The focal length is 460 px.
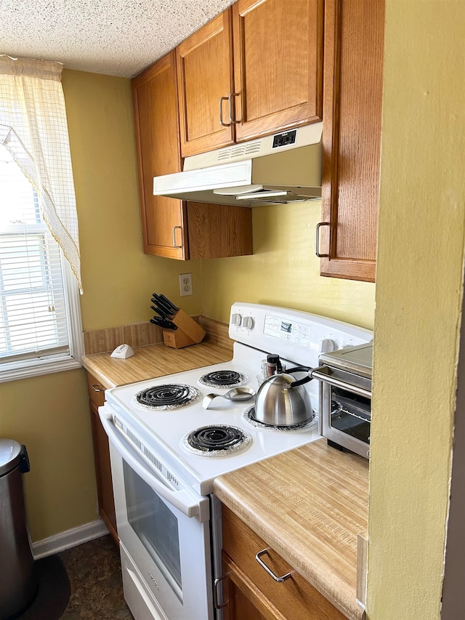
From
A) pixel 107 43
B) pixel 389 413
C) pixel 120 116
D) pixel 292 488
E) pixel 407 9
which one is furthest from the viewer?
pixel 120 116

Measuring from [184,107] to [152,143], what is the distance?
0.35 metres

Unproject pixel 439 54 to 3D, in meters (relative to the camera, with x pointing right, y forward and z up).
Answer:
(0.22, 0.50, 0.27)

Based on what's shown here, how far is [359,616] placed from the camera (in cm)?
76

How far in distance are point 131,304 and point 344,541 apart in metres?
1.74

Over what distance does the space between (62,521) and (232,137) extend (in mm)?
2020

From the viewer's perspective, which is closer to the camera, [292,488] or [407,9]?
[407,9]

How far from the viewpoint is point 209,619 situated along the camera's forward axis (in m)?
1.25

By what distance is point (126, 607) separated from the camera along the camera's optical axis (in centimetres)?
197

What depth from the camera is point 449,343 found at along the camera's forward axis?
1.73 feet

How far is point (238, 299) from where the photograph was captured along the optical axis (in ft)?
7.56

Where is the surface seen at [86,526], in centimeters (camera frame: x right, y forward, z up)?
(-76, 238, -112)

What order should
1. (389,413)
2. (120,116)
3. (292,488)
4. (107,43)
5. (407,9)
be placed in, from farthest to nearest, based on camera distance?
(120,116)
(107,43)
(292,488)
(389,413)
(407,9)

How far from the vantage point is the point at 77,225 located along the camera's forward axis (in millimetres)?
2107

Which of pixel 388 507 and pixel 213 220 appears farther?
pixel 213 220

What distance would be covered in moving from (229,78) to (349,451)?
4.14ft

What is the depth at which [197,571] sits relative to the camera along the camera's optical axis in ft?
4.10

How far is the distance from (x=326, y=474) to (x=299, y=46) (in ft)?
3.80

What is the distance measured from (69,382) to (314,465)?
4.78ft

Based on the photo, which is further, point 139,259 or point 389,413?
point 139,259

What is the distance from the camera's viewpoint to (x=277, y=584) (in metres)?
1.03

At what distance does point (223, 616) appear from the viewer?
1.28 metres

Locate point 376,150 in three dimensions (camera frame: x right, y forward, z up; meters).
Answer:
(0.35, 1.11, 0.39)
